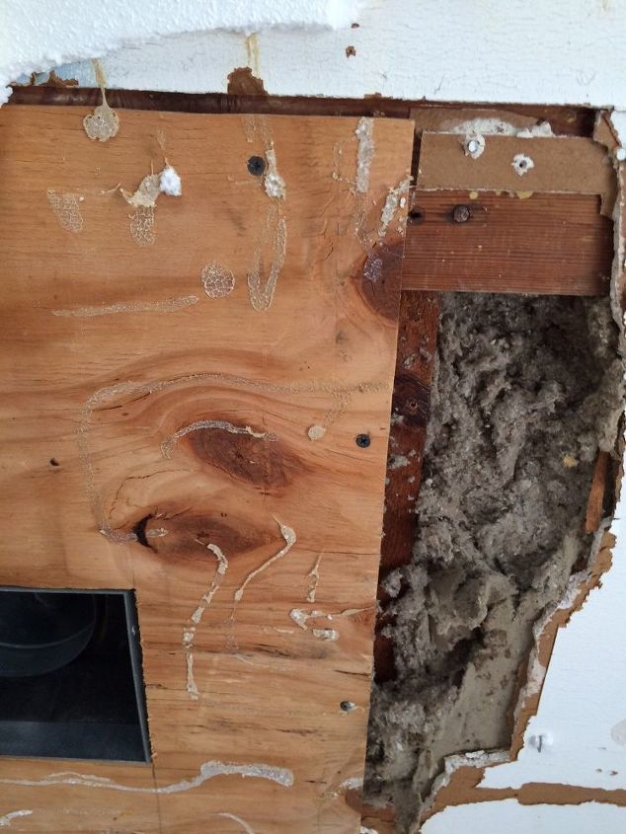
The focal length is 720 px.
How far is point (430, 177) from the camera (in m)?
0.31
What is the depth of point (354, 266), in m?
0.31
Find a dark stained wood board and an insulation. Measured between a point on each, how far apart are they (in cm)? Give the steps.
Dark stained wood board: pixel (404, 451), depth ≈ 37.1 cm
Insulation: pixel (491, 523), depth ≈ 38.5 cm
Gap in the image plane ≈ 6.2 cm
Depth gap = 38.5 - 37.1 = 1.4 cm
Straight-line distance = √(gap in the image plane² + depth gap²) = √(6.2² + 1.4²) = 6.4 cm
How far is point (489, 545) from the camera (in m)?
0.39
